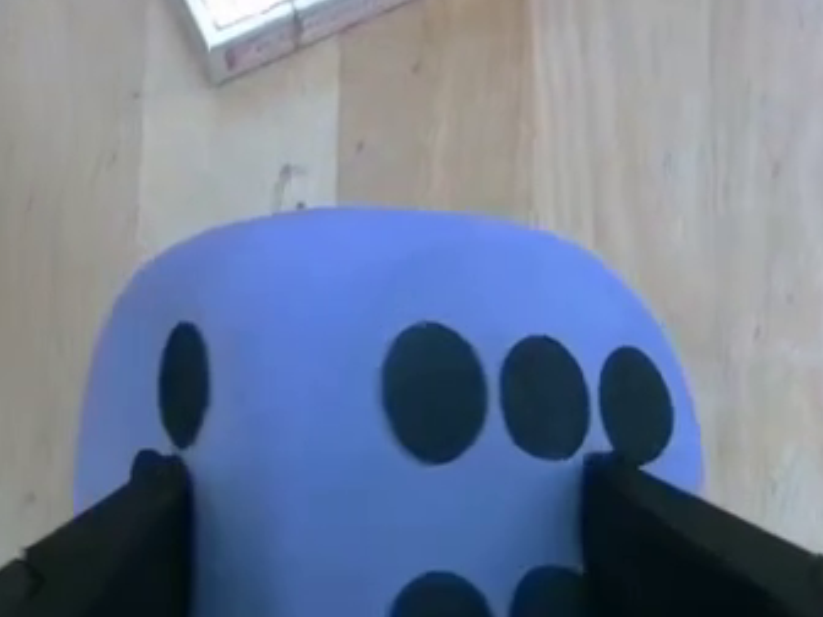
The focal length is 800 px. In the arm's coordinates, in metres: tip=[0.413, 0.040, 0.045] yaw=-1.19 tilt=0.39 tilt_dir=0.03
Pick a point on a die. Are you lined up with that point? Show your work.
Die: at (383, 534)
Where the gripper would land: (388, 483)
Gap right in the picture ≈ -0.006 m
Gap up in the picture ≈ -0.002 m
Picture right, in the arm's axes = (cos(yaw), sin(yaw)) = (cos(-1.19), sin(-1.19)) = (0.372, -0.928)
Picture up, in the arm's axes = (-sin(yaw), cos(yaw)) = (0.928, 0.372)
Move = gap right · picture right + gap up · picture up = -0.006 · (0.372, -0.928) + (-0.002) · (0.928, 0.372) = (-0.004, 0.005) m
Goal = tip + move = (0.413, 0.040) + (-0.004, 0.005) = (0.409, 0.045) m
Distance to move = √((-0.004)² + 0.005²) = 0.006 m
Lined up (within 0.02 m)? 0.006 < 0.02, so yes
